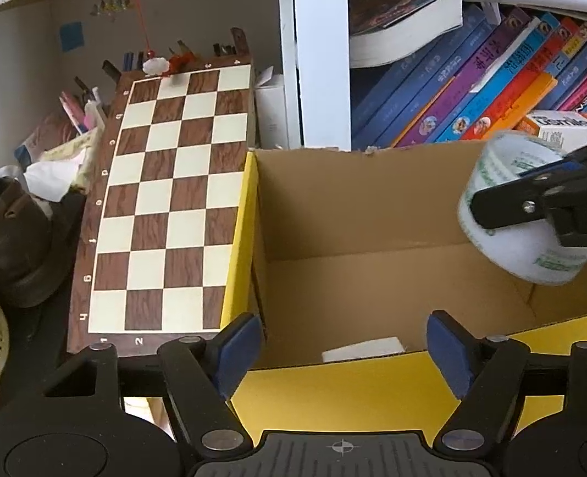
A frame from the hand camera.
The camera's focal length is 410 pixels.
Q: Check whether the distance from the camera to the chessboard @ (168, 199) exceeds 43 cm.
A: No.
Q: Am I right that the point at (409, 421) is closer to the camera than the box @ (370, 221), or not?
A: Yes.
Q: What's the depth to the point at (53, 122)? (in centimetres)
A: 51.7 cm.
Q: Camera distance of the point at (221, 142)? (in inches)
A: 13.3 in.
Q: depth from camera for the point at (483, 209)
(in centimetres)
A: 17.5 cm.
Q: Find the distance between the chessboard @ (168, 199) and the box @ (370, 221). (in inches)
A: 7.2 in.
